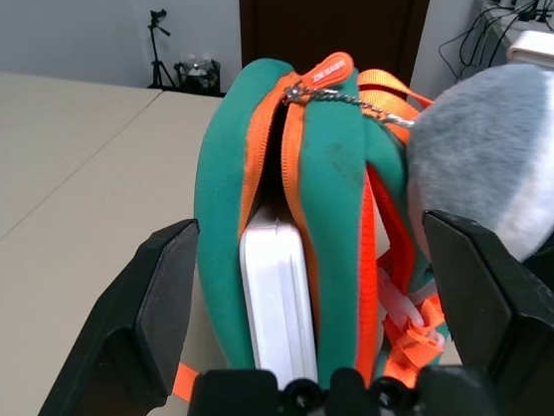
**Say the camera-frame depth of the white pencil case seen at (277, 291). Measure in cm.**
16.5cm.

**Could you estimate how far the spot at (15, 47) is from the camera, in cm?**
Maybe 154.0cm.

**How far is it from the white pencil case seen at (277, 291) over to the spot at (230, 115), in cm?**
Roughly 8.4cm in a straight line.

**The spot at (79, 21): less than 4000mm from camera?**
yes

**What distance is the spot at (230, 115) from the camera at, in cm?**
It's 18.6cm away.

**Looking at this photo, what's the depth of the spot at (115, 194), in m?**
The spot at (115, 194) sits about 0.511m away.

